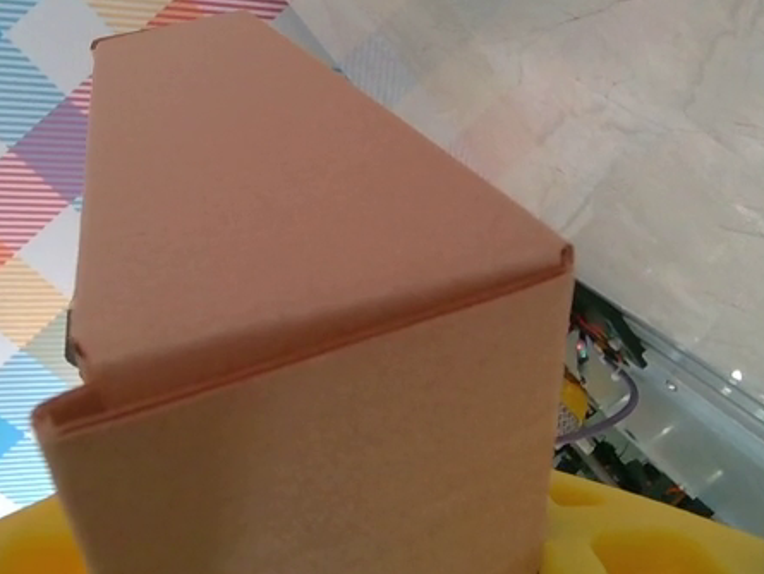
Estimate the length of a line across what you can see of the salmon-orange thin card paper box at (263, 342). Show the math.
Physical size ≈ 4.0 cm
Edges: (72, 320), (560, 378)
Size in pixels = √((560 - 72)² + (378 - 320)²) = 491 px
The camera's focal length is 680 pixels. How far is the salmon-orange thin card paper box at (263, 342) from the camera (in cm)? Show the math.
Distance = focal length × physical size / size in pixels = 680 × 4.0 / 491 = 5.5 cm
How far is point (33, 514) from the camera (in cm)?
7.3
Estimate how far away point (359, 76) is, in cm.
68.9
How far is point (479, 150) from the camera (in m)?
0.49
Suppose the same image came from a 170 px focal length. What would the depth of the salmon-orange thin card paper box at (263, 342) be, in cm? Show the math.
Distance = focal length × physical size / size in pixels = 170 × 4.0 / 491 = 1.4 cm
